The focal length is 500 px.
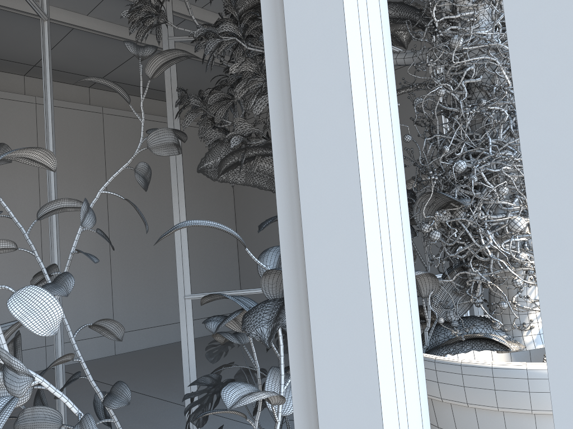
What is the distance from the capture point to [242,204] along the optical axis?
9.34m

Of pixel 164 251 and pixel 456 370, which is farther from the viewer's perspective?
pixel 164 251

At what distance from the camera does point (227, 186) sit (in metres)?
9.43

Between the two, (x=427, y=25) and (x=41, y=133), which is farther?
(x=41, y=133)

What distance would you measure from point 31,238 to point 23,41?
103 inches

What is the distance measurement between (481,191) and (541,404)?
1.38ft

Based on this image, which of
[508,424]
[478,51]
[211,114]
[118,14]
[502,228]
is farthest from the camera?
[118,14]

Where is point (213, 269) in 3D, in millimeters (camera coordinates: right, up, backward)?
(-1323, -998, -8989)

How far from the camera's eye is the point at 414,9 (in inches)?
51.0

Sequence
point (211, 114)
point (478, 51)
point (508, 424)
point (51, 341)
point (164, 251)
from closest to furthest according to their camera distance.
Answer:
point (508, 424) → point (478, 51) → point (211, 114) → point (51, 341) → point (164, 251)

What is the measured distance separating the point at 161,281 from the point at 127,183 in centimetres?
171

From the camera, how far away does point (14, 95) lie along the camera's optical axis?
6.96 meters

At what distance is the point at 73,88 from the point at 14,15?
2.30m

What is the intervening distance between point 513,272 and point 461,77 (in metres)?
0.45

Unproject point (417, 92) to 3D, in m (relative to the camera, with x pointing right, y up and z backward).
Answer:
(1.77, 1.66, -6.72)

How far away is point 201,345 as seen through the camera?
25.5ft

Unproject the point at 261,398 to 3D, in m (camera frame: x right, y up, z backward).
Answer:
(-0.04, -0.29, -0.77)

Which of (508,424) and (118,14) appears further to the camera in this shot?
(118,14)

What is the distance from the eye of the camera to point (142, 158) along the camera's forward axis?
824cm

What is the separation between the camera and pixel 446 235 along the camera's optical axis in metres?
1.01

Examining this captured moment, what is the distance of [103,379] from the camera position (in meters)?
5.91

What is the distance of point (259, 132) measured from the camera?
1534 mm

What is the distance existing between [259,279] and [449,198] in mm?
8157
